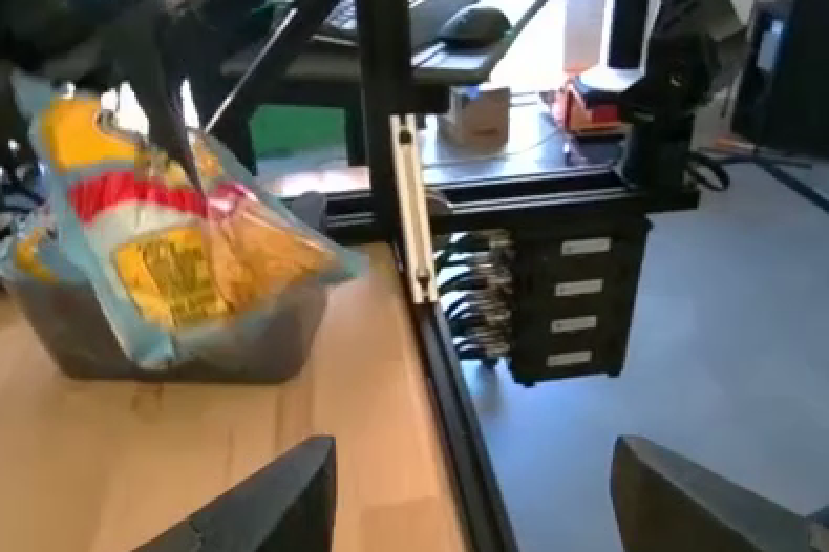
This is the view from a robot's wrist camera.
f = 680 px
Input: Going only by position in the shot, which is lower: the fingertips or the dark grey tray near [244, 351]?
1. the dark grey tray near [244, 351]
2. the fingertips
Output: 2. the fingertips
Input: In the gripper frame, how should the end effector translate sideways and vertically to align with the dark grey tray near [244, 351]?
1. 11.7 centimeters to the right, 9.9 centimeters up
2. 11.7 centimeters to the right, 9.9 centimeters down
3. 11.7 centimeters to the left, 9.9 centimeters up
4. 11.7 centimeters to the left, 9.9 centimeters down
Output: 4. 11.7 centimeters to the left, 9.9 centimeters down
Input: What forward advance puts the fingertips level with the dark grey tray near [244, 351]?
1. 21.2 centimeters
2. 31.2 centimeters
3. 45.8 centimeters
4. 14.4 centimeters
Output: 2. 31.2 centimeters
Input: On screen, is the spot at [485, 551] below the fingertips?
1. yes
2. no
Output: 1. yes
